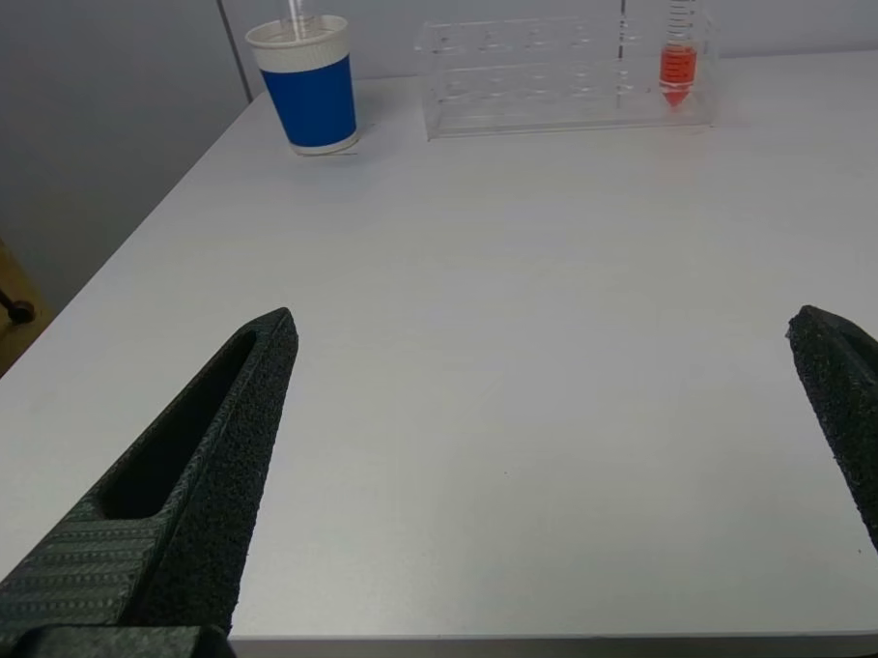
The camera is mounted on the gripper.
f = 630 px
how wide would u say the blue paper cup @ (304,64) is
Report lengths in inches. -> Around 2.5 in.
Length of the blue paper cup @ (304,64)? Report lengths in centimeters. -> Around 9.1 cm.
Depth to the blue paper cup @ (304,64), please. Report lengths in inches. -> Around 18.5 in.
